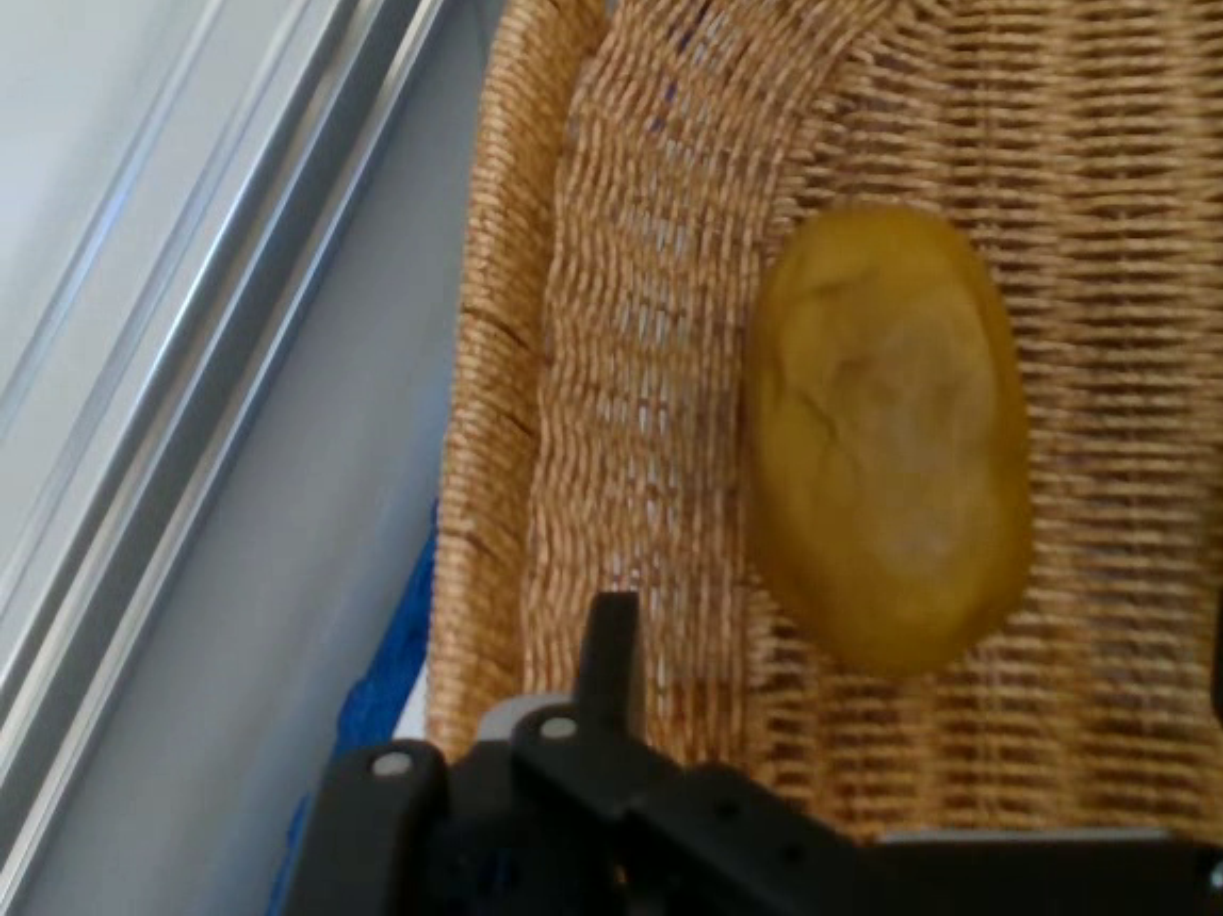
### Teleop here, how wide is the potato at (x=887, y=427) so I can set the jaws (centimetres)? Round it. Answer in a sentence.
The potato at (x=887, y=427) is approximately 5 cm in width.

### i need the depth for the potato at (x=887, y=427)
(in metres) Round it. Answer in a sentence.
The camera is separated from the potato at (x=887, y=427) by 0.24 m.

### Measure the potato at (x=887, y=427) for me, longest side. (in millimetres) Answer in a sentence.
Judging from the image, the potato at (x=887, y=427) is about 91 mm long.

